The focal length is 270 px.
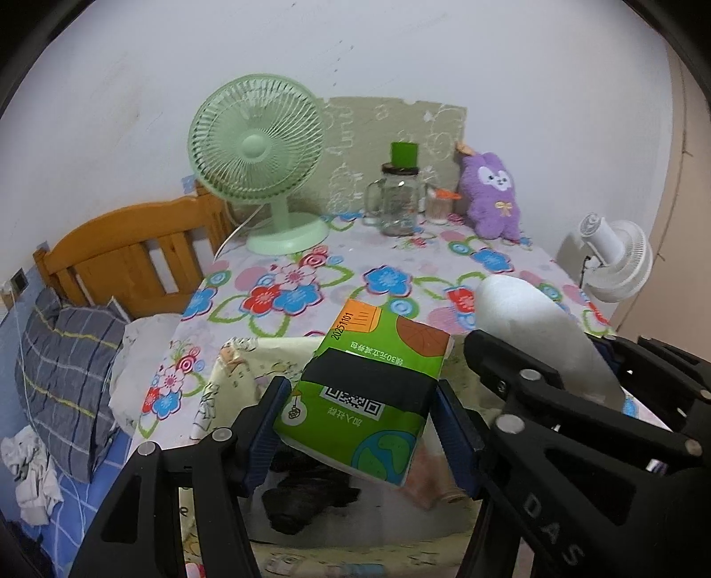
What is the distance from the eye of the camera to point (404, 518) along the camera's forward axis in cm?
16.6

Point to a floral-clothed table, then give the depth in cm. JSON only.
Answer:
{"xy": [310, 289], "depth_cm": 40.3}

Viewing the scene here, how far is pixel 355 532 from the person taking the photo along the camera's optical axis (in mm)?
159

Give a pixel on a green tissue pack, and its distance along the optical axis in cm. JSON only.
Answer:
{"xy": [369, 391], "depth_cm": 9.9}

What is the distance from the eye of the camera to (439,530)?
6.13 inches

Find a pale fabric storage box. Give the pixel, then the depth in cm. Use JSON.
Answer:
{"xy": [230, 378], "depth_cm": 18.2}

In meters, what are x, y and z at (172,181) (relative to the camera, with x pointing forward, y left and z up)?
(0.501, 0.457, 0.316)

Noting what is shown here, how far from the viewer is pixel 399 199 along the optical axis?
0.483 m

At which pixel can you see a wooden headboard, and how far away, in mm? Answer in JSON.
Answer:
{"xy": [128, 262], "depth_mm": 586}

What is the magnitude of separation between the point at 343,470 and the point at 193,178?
0.681 m

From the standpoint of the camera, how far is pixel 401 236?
53.2 cm

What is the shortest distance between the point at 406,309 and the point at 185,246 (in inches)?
23.08

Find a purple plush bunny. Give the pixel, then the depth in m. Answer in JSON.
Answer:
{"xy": [491, 195], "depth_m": 0.504}

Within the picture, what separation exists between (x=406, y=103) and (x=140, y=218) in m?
0.708

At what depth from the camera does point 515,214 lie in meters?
0.513

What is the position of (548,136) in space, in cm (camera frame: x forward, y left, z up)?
(49.6, -52.0, 47.5)

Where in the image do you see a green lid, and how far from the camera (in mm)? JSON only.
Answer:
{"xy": [404, 155], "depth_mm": 434}

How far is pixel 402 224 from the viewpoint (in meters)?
0.514

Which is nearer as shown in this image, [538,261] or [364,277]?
[364,277]

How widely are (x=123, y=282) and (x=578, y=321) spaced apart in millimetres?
1136

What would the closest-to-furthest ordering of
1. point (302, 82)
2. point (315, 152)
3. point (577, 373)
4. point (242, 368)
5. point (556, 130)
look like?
point (577, 373) → point (242, 368) → point (315, 152) → point (302, 82) → point (556, 130)

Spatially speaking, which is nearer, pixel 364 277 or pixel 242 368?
pixel 242 368

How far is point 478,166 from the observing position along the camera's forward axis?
0.514 m
